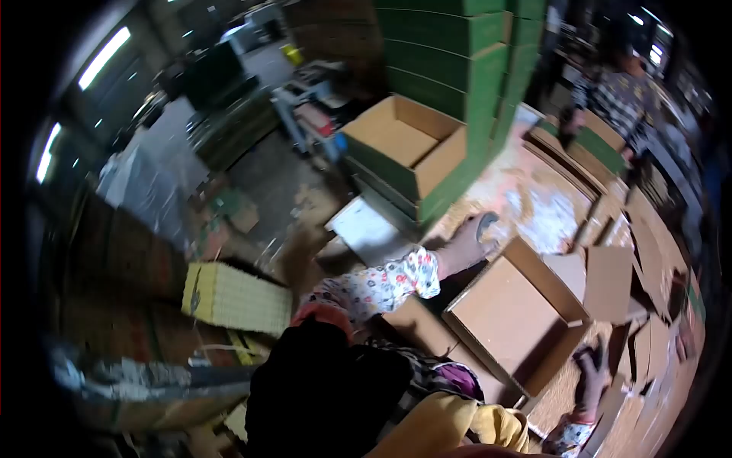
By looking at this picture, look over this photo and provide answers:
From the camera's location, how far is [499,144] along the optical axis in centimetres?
77.2

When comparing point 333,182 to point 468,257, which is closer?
point 468,257

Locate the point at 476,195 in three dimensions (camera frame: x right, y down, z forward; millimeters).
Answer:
(336, -135, 793)

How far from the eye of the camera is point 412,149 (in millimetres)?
626

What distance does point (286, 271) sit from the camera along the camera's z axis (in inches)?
54.50

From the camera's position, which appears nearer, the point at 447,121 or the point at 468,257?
the point at 468,257

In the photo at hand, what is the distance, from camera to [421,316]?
21.13 inches

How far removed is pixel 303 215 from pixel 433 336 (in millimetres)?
1393

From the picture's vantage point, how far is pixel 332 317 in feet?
0.888

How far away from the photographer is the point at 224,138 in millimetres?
1643

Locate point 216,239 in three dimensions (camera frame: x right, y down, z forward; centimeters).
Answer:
(-99.3, 4.3, 114.0)

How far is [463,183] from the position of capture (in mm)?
729

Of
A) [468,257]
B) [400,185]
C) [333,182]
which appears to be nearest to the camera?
[468,257]

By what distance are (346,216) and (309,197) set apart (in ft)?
3.193

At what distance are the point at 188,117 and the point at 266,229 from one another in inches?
73.52

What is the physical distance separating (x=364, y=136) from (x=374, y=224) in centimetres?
29.9

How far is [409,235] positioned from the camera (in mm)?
706

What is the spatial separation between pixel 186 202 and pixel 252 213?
0.879 metres

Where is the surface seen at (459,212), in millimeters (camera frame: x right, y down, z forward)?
(258, -69, 758)

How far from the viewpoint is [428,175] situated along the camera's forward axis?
1.523ft

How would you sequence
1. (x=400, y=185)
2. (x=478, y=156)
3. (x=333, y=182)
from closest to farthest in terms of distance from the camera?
(x=400, y=185) < (x=478, y=156) < (x=333, y=182)

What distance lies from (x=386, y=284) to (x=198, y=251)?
1.339 meters

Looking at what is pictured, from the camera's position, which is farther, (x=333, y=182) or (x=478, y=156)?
(x=333, y=182)
